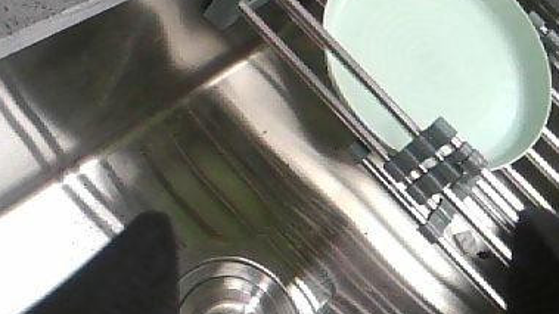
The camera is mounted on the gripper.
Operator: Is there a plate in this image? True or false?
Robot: True.
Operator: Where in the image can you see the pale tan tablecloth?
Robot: Not in this picture.
